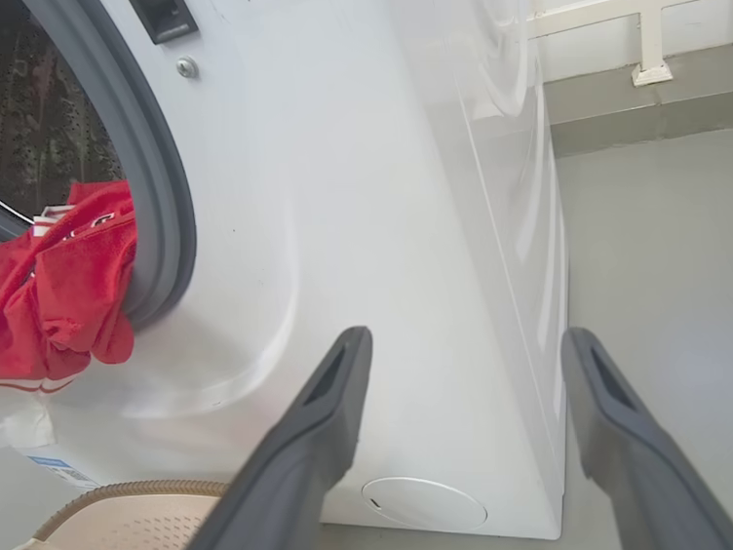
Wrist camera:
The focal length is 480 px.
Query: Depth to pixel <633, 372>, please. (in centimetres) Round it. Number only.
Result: 46
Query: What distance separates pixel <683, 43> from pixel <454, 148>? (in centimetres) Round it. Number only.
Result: 85
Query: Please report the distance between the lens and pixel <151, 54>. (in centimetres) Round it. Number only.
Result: 20
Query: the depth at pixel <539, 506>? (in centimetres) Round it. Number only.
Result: 33
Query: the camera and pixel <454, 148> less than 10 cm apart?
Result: no
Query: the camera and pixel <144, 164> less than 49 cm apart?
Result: yes
